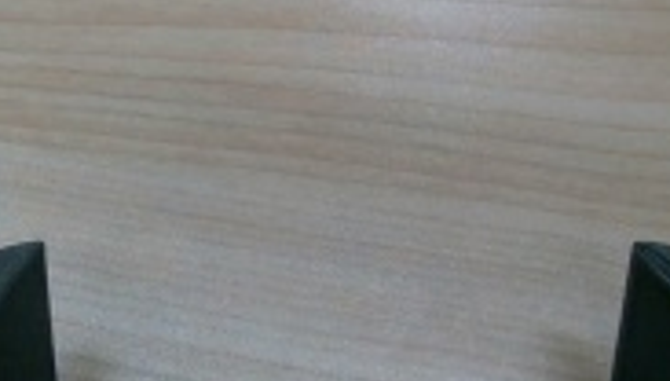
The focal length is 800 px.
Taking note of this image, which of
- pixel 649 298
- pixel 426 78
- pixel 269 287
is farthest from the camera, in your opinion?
pixel 426 78

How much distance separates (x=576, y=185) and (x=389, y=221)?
30 mm

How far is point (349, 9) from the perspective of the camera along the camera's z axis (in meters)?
0.143

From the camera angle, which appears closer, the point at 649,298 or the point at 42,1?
the point at 649,298

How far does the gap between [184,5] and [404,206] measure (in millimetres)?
55

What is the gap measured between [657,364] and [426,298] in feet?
0.119

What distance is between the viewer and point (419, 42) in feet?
0.459

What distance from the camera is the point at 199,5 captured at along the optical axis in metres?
0.141

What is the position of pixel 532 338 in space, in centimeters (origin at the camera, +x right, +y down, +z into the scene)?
(2.7, 2.1, 11.1)

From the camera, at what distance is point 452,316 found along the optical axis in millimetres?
112

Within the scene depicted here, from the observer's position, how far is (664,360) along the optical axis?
0.269ft

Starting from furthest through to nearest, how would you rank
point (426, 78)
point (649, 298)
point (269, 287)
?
point (426, 78)
point (269, 287)
point (649, 298)

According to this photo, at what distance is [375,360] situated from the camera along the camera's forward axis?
10.8 centimetres

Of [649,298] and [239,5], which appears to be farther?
[239,5]

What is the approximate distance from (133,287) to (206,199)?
0.018 m

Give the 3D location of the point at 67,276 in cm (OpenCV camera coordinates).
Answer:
(-3.9, 1.2, 11.1)

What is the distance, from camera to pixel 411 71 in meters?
0.136

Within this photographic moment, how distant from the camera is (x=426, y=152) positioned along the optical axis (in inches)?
5.02

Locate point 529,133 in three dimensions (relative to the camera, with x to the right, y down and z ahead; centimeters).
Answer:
(3.1, -0.9, 13.1)

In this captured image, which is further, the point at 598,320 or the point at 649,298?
the point at 598,320

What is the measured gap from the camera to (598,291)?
116 millimetres

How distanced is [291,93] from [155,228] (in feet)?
0.108
